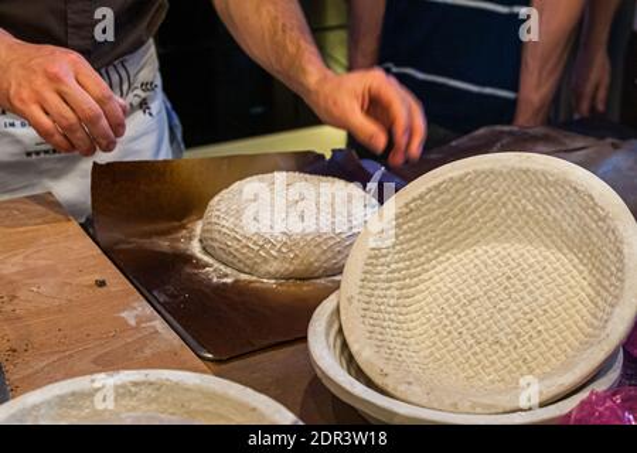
Question: What's the depth to the round dough loaf at (286, 224)?
A. 0.3 metres
B. 0.7 metres
C. 1.5 metres
Answer: C

Question: How far does the round banneton basket at (404, 412) sit from the round dough loaf at (286, 224)?
A. 1.1 metres
B. 0.7 metres
C. 0.5 metres
D. 1.7 metres
Answer: C

